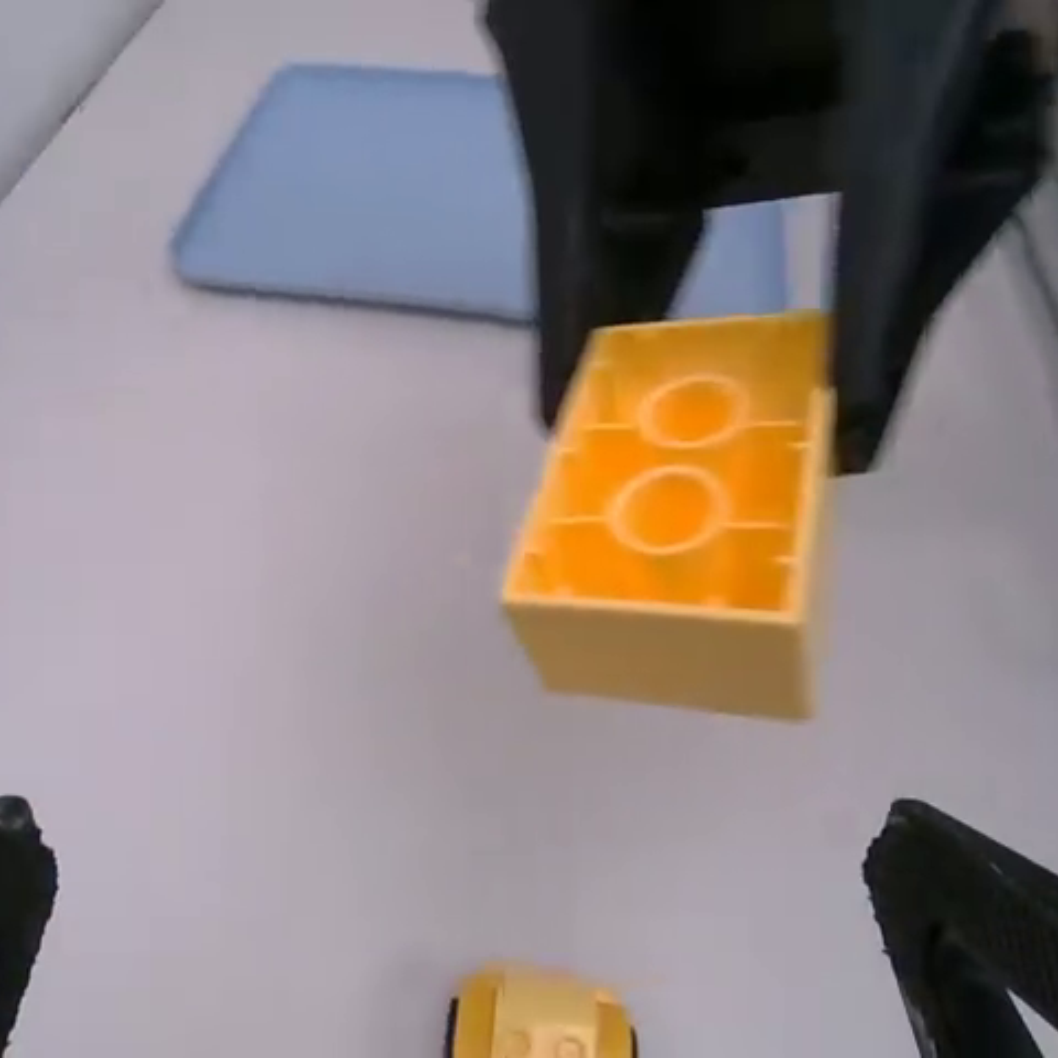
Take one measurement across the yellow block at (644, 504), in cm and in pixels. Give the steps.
Real size ≈ 3.2 cm
Edges: (536, 496), (822, 517)
Size in the image = √((822 - 536)² + (517 - 496)²) = 287 px
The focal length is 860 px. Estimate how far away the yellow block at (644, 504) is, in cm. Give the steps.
Distance = focal length × real size / size in the image = 860 × 3.2 / 287 = 9.6 cm
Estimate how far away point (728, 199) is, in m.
0.165
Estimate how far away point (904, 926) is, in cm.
8.8
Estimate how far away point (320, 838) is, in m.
0.334
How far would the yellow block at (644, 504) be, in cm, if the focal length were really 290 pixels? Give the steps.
Distance = focal length × real size / size in the image = 290 × 3.2 / 287 = 3.2 cm
